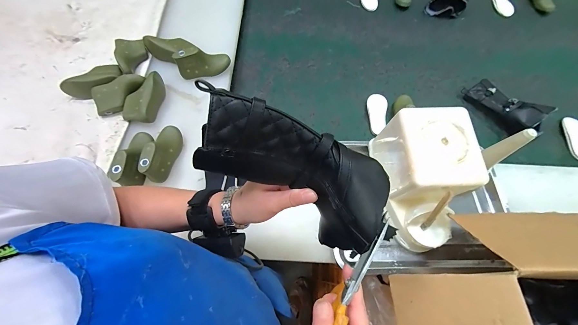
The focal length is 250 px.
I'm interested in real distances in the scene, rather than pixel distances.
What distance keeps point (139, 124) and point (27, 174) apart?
411 mm

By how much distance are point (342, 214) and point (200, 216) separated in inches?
6.93

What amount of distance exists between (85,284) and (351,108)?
697mm

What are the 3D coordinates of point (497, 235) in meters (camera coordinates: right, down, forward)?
(0.322, 0.112, 0.385)

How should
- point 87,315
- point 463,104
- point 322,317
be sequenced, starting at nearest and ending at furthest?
1. point 87,315
2. point 322,317
3. point 463,104

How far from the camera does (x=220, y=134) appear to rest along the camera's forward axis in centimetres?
20.6

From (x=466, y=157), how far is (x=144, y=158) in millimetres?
595

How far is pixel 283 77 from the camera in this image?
784 mm

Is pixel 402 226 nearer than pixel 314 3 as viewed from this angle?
Yes

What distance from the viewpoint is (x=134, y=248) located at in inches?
7.31

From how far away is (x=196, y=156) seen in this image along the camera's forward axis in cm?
22.7

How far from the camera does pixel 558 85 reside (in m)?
0.782

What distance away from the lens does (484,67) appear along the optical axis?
0.803 meters

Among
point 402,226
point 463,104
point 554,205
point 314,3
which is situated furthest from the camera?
point 314,3

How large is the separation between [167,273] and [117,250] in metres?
0.041

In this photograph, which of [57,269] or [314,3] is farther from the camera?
[314,3]

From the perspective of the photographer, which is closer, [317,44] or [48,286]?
[48,286]

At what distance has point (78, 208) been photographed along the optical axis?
0.242 metres

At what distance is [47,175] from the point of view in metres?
0.238

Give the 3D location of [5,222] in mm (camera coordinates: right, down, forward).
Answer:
(-178, 38, 157)

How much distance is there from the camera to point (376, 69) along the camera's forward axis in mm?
778

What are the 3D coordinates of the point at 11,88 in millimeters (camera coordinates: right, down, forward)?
(-715, -191, 645)

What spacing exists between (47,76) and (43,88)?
4.6 centimetres
